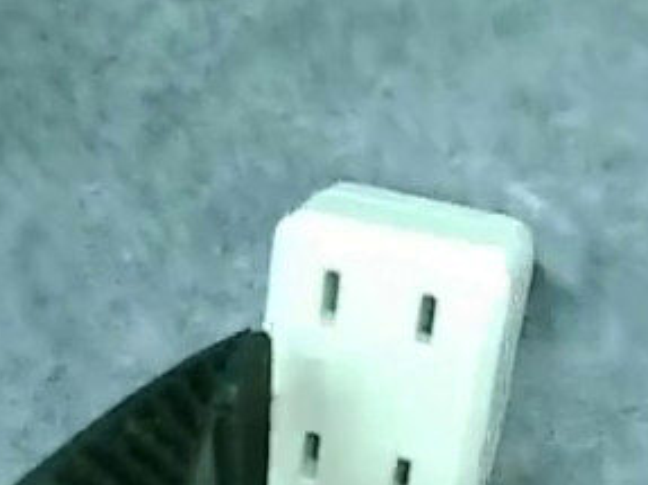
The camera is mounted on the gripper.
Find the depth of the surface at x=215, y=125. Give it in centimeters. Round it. 14
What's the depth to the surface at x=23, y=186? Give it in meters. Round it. 0.15
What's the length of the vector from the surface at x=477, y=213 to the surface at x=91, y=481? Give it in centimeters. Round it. 6
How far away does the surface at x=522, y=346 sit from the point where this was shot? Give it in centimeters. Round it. 14
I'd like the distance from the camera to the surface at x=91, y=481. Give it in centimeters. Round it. 9
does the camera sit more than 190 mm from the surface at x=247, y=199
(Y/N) N
